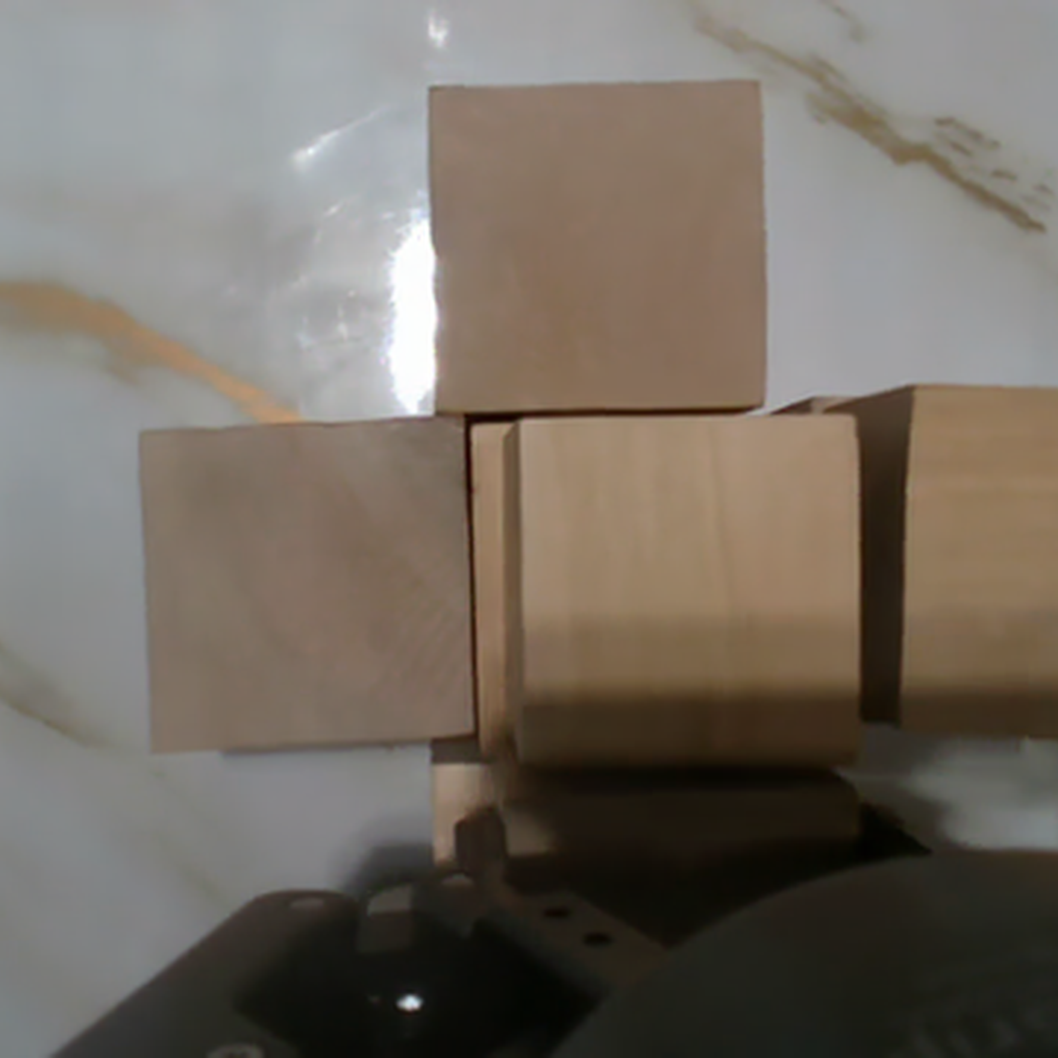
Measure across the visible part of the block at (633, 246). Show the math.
Actual size ≈ 5.7 cm
Endpoints: (435, 252), (761, 243)
Size in the image = sqrt((761 - 435)^2 + (252 - 243)^2) = 326 px
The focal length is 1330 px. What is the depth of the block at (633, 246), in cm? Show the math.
Distance = focal length * actual size / size in the image = 1330 * 5.7 / 326 = 23.3 cm
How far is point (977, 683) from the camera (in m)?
0.187
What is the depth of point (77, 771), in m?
0.296
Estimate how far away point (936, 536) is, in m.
0.186
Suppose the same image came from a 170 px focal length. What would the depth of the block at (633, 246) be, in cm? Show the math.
Distance = focal length * actual size / size in the image = 170 * 5.7 / 326 = 3.0 cm
